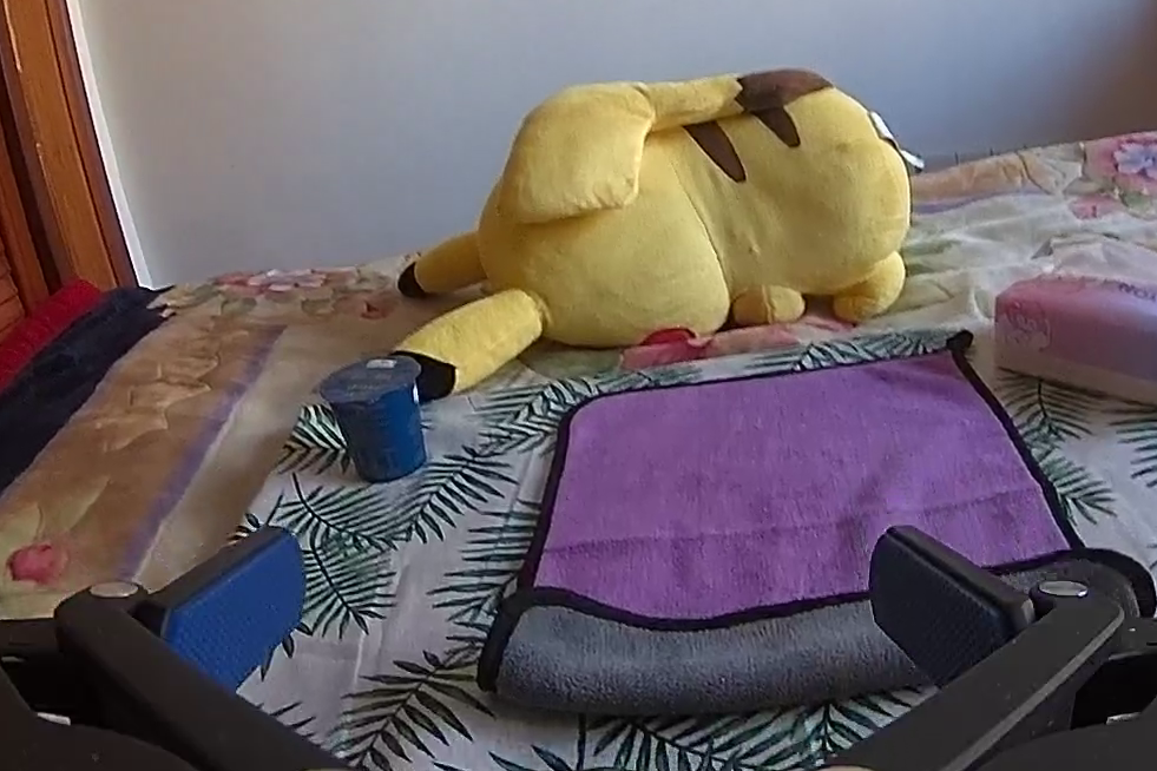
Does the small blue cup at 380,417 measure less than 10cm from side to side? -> yes
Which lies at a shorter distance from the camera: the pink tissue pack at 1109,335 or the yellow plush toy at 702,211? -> the pink tissue pack
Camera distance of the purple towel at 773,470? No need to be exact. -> 51cm
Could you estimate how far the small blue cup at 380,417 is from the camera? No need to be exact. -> 55cm
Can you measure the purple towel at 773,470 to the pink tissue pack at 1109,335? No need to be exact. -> 25cm
